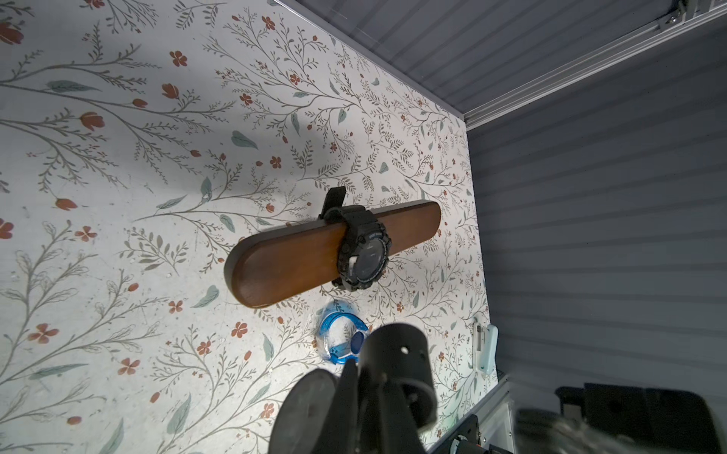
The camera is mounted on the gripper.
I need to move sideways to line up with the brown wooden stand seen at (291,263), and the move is 4.9 centimetres to the left.
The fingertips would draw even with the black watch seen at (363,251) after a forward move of 11.0 centimetres.
